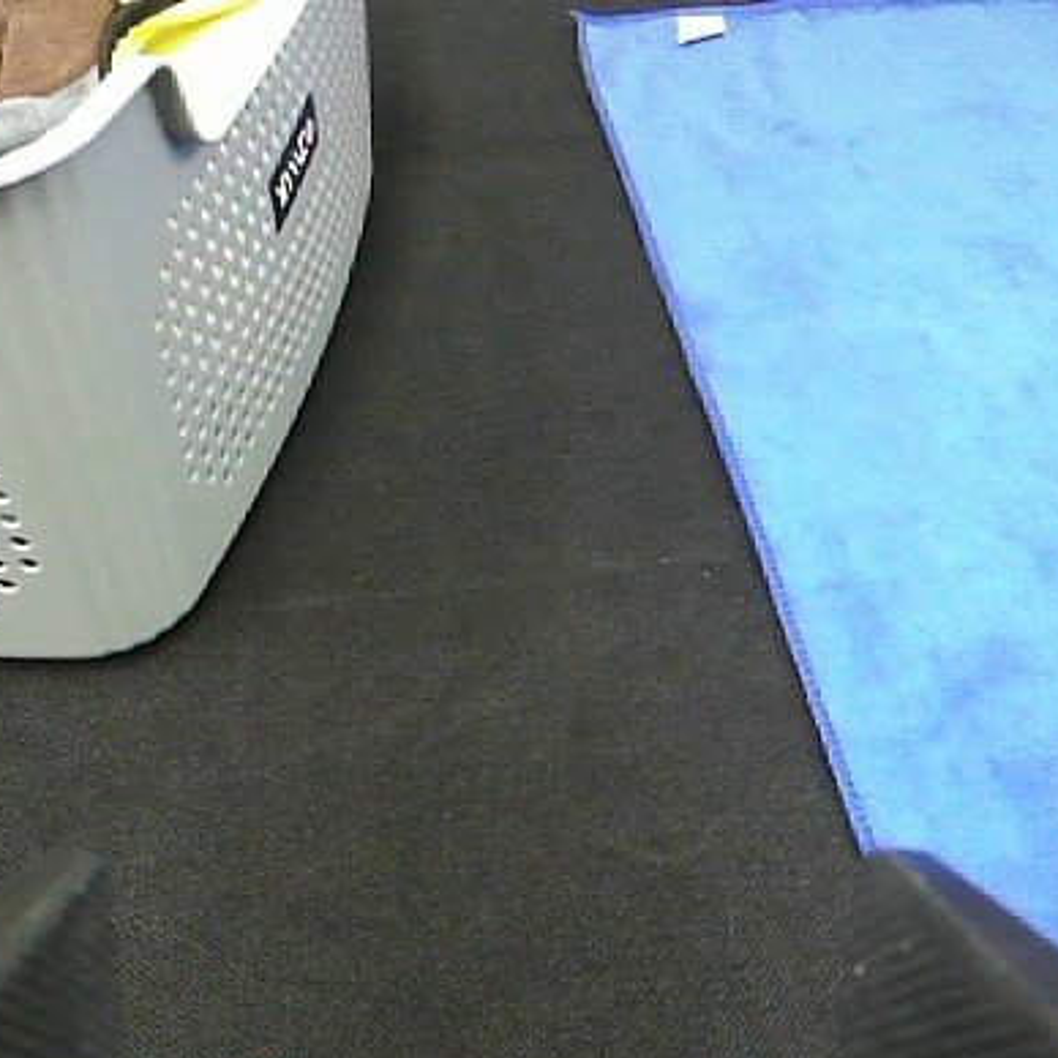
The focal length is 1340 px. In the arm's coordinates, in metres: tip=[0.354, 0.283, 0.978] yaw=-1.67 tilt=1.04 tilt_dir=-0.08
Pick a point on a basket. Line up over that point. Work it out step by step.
Basket: pixel (66, 334)
Spot straight below the gripper: below the picture
Gap right in the picture ≈ -0.106 m
Gap up in the picture ≈ 0.219 m
Picture right, in the arm's axes = (cos(yaw), sin(yaw)) = (cos(-1.67), sin(-1.67)) = (-0.099, -0.995)
Picture up, in the arm's axes = (-sin(yaw), cos(yaw)) = (0.995, -0.099)
Move = gap right × picture right + gap up × picture up = -0.106 × (-0.099, -0.995) + 0.219 × (0.995, -0.099) = (0.228, 0.084) m
Target = tip + move = (0.354, 0.283) + (0.228, 0.084) = (0.582, 0.367) m
Distance to move = √(0.228² + 0.084²) = 0.243 m
Lined up to begin with (within 0.02 m)? 0.243 ≥ 0.02, so no
